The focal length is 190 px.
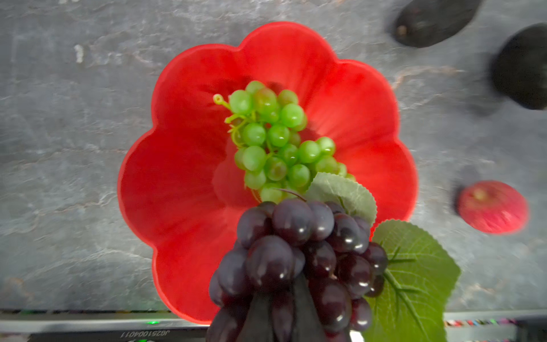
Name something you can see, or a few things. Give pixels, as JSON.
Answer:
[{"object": "flipped code", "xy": [144, 333]}]

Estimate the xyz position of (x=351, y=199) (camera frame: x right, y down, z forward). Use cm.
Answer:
(5.7, 2.2, 14.5)

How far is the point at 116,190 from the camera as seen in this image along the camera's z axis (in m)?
0.189

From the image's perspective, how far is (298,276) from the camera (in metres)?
0.081

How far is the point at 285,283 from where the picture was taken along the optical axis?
0.068m

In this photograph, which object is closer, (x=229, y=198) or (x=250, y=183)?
(x=250, y=183)

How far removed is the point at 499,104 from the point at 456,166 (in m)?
0.105

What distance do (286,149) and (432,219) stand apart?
0.229 meters

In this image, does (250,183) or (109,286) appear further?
(109,286)

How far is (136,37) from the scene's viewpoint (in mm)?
187

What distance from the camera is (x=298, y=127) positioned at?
173 mm

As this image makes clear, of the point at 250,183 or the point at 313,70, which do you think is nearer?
the point at 250,183

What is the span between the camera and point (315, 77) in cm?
18.5

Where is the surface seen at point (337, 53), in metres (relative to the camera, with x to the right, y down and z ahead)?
(0.072, -0.124, 0.221)

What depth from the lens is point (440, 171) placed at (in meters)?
0.252

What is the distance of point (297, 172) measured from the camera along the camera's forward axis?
0.162 m

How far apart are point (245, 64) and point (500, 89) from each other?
1.111ft

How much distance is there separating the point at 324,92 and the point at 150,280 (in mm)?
253
